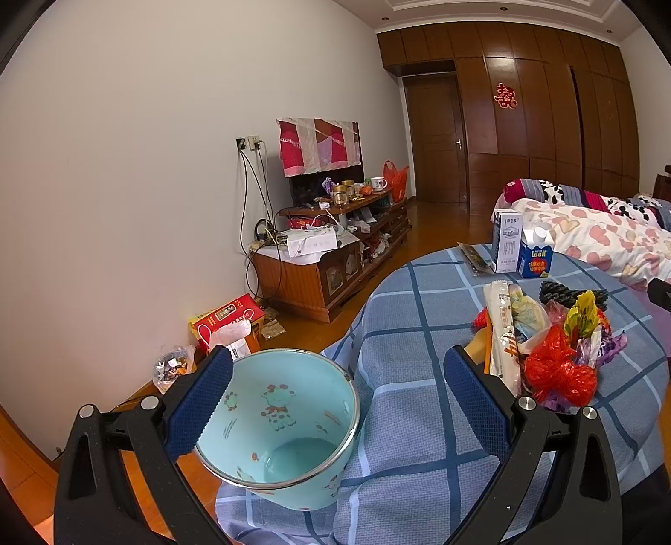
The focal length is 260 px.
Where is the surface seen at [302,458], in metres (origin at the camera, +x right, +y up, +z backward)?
(-0.061, -0.340, -0.394)

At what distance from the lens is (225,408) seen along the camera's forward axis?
346 mm

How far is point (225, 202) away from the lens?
133.9 cm

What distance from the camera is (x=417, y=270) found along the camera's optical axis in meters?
0.531

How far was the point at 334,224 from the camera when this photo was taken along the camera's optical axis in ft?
5.019

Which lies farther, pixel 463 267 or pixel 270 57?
pixel 270 57

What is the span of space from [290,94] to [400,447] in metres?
2.062

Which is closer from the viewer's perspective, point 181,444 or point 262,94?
point 181,444

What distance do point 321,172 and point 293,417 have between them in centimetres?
157.6

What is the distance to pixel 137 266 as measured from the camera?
3.127ft

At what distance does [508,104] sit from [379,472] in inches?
146.39

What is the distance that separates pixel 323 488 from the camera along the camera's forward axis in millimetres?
225

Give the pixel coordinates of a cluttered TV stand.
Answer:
[335, 255]

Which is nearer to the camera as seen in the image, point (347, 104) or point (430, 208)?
point (347, 104)

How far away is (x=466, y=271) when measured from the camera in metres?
0.508

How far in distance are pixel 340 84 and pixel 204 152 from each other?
5.500 ft

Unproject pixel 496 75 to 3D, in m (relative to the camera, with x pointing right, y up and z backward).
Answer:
(2.011, 2.488, -2.123)

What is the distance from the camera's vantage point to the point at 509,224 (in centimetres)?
43.6
